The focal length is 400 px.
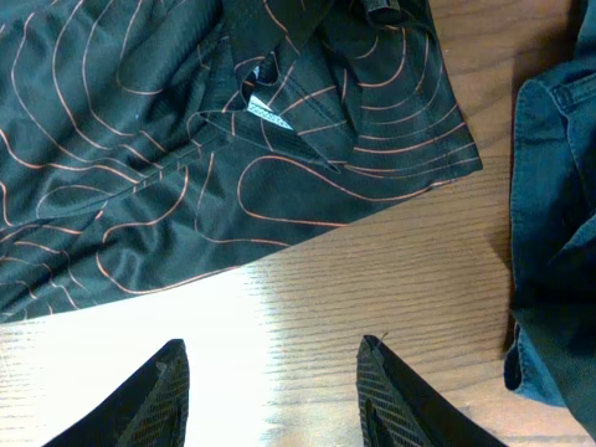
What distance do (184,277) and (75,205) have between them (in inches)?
2.98

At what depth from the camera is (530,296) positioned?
0.238 meters

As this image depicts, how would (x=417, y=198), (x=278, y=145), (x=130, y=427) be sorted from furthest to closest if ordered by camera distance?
1. (x=417, y=198)
2. (x=278, y=145)
3. (x=130, y=427)

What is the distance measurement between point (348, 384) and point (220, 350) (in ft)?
0.303

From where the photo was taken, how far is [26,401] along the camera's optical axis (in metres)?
0.252

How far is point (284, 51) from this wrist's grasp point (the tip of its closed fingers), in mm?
156

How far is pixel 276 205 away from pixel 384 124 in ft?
0.255

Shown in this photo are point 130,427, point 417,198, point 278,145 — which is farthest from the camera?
point 417,198

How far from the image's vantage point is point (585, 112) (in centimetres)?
21.7

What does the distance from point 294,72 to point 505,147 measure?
0.139m

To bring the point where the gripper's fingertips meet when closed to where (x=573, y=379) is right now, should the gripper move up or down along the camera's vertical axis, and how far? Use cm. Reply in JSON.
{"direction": "down", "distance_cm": 4.7}

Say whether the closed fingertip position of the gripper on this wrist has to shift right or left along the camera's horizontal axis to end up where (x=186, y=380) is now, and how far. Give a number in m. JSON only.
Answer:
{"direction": "left", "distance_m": 0.019}

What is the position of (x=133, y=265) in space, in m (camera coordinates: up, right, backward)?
(-0.025, -0.100, -0.238)

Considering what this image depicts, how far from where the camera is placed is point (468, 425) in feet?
0.201

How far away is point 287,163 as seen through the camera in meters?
0.234

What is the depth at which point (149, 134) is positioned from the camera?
0.716 feet

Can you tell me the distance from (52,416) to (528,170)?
341 millimetres

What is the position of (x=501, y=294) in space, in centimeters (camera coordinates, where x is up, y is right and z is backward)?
(-4.8, 13.6, -27.9)

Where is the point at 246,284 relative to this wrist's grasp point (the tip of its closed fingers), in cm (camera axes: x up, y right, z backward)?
(-0.4, -2.6, -15.7)

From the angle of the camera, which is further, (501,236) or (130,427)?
(501,236)

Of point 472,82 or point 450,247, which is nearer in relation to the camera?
point 472,82

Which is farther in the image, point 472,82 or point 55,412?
point 55,412

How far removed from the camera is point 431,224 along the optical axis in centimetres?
25.8

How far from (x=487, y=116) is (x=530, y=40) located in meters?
0.046

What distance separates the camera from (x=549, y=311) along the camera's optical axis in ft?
0.739

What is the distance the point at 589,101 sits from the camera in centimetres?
21.3

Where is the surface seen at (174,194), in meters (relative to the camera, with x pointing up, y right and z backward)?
(0.017, -0.072, -0.230)
